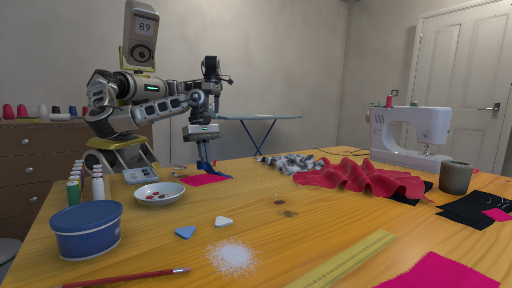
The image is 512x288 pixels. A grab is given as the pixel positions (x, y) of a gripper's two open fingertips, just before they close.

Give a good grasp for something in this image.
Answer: [[209, 223], [239, 222]]

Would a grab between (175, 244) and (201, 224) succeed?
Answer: Yes

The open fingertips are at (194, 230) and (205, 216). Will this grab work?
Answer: No

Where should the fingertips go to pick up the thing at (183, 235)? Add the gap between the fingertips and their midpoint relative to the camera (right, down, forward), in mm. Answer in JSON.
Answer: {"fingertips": [[169, 235], [202, 231]], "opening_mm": 59, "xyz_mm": [-132, 168, 431]}

